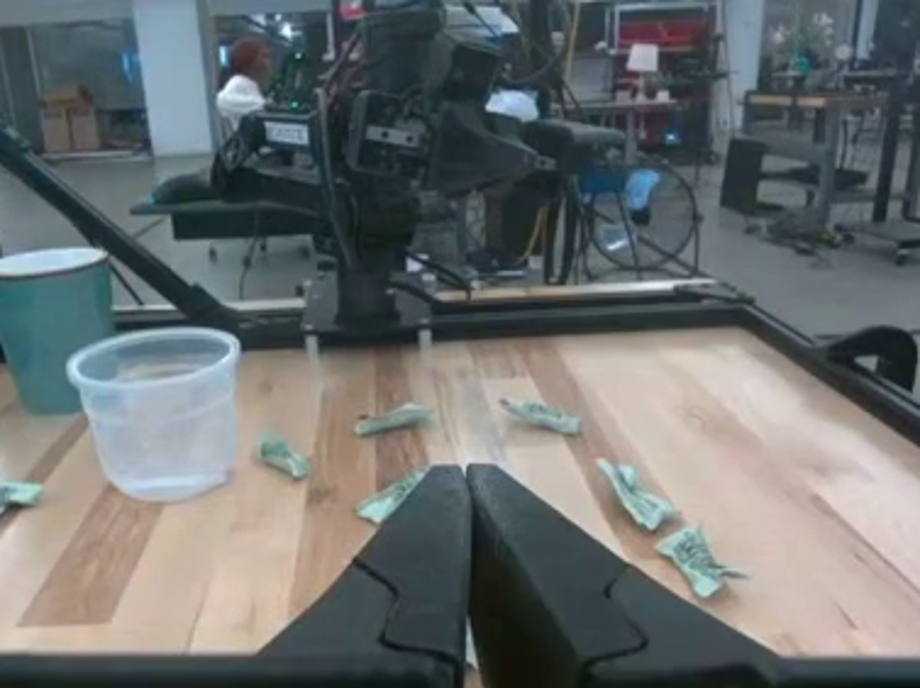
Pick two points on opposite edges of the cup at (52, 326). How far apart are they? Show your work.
Real size ≈ 12.9 cm
Endpoints: (42, 252), (66, 414)
Size in pixels = √((66 − 42)² + (414 − 252)²) = 164 px
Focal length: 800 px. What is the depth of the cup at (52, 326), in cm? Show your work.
Depth = focal length × real size ÷ size in pixels = 800 × 12.9 ÷ 164 = 62.9 cm
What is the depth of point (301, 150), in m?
0.773
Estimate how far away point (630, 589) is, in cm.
7.0
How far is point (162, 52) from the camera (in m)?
3.982
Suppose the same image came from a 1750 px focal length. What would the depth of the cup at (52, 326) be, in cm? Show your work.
Depth = focal length × real size ÷ size in pixels = 1750 × 12.9 ÷ 164 = 137.7 cm
